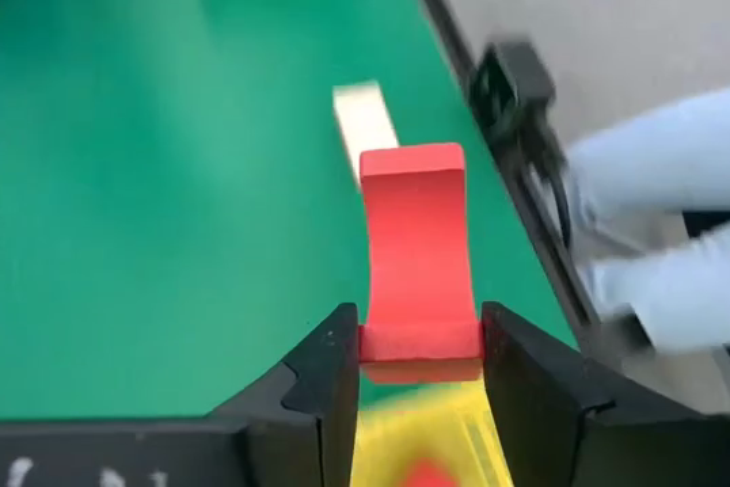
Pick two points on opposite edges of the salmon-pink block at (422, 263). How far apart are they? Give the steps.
Real size ~ 2.6 cm
Opposite edges: (371, 263), (468, 263)
Apparent size = 468 - 371 = 97 px
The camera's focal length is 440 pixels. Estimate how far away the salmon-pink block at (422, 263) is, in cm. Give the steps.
Depth = focal length * real size / apparent size = 440 * 2.6 / 97 = 11.8 cm
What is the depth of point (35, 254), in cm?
24.1
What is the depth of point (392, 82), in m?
0.304
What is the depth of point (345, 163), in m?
0.278
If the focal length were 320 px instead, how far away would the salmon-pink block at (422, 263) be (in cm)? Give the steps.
Depth = focal length * real size / apparent size = 320 * 2.6 / 97 = 8.6 cm
